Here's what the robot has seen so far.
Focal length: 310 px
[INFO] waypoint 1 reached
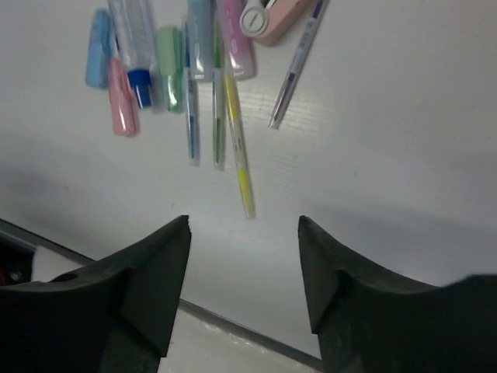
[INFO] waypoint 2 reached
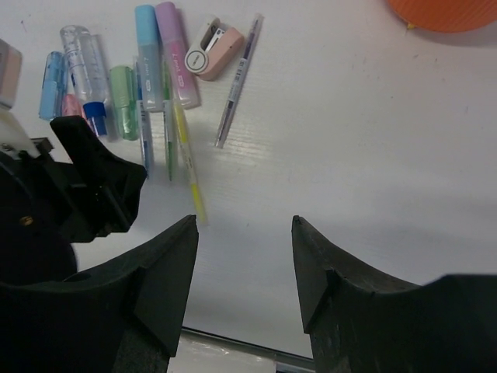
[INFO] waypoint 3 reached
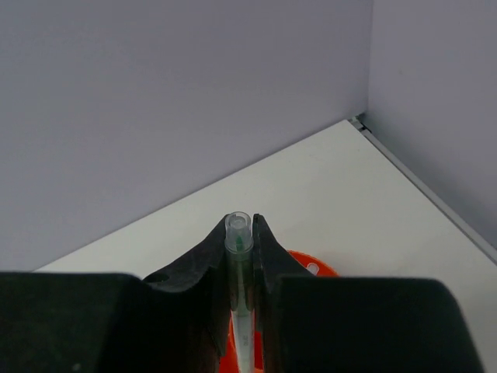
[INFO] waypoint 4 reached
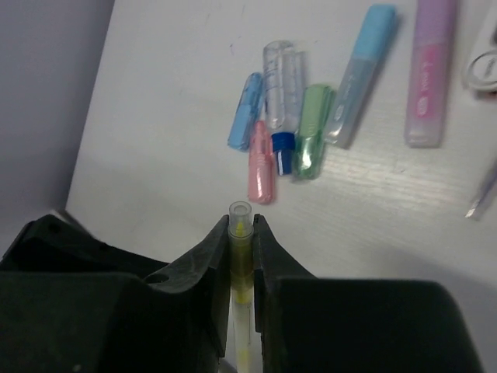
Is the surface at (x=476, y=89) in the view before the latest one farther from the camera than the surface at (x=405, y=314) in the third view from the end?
Yes.
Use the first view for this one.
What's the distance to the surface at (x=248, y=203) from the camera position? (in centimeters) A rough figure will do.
32 centimetres.
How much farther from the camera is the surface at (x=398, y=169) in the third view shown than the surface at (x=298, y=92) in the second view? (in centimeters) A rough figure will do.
10 centimetres.
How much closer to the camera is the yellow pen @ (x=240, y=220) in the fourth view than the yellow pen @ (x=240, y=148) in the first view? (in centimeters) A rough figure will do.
18 centimetres.
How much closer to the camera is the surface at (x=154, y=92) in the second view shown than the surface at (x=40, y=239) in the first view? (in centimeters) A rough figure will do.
8 centimetres.
